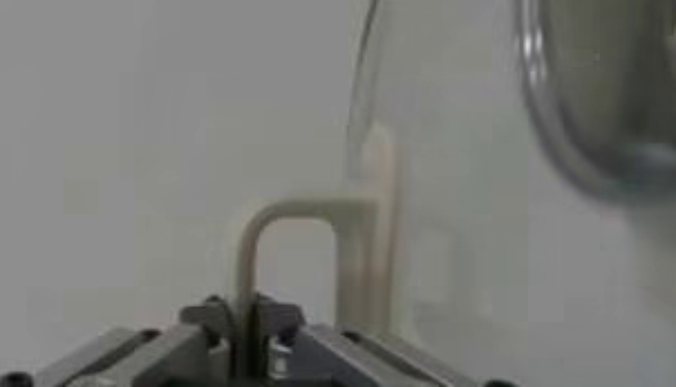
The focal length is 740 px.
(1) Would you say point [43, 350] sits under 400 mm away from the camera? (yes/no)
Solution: no
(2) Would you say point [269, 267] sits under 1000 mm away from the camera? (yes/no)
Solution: yes
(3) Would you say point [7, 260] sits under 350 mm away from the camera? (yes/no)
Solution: no
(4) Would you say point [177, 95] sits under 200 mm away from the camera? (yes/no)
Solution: no
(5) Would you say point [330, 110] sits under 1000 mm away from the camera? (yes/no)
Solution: yes
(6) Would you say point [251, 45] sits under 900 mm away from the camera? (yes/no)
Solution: yes
